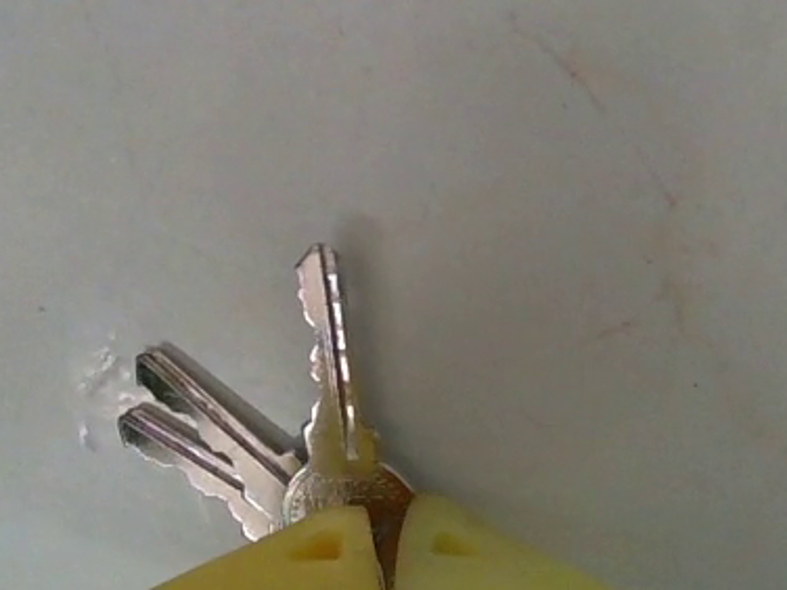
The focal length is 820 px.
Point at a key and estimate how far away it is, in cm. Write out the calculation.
Position in the image: (233, 427)
Opposite edges: (157, 346), (285, 489)
Apparent size = sqrt((285 - 157)^2 + (489 - 346)^2) = 192 px
Actual size: about 2.3 cm
Depth = focal length * actual size / apparent size = 820 * 2.3 / 192 = 9.8 cm
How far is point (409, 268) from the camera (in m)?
0.092
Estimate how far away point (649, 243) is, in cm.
8.6
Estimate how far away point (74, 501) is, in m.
0.106
